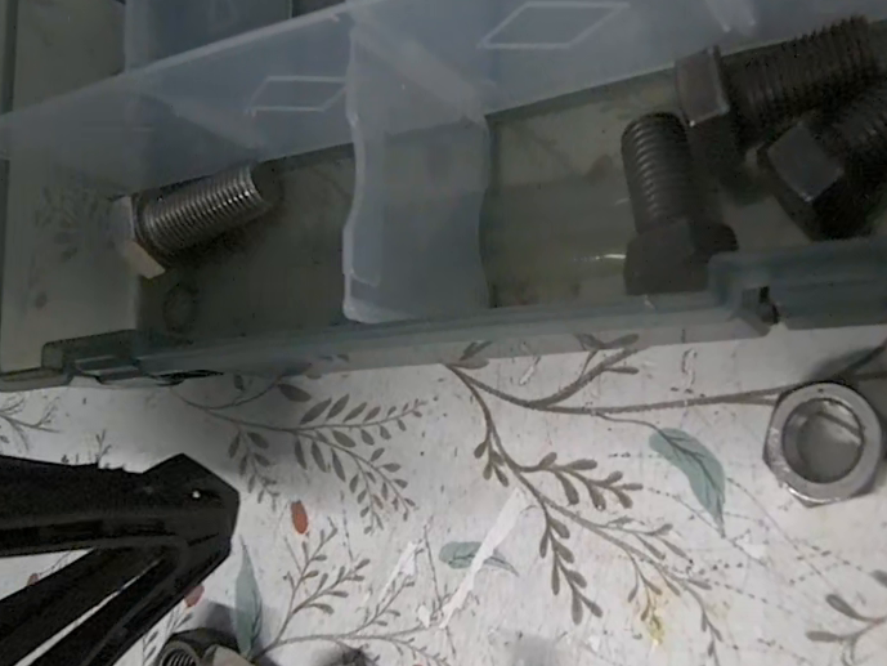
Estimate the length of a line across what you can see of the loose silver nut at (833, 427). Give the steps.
Real span ≈ 2.3 cm
Edges: (792, 491), (857, 392)
Span in the image = √((857 − 792)² + (491 − 392)²) = 118 px
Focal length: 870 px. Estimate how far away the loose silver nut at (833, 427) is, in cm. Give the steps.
Distance from the camera = focal length × real span / span in the image = 870 × 2.3 / 118 = 17.0 cm
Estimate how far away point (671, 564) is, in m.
0.206
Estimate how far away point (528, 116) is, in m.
0.231
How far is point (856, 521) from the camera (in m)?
0.187
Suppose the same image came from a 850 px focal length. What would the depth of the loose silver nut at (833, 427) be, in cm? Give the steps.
Distance from the camera = focal length × real span / span in the image = 850 × 2.3 / 118 = 16.6 cm
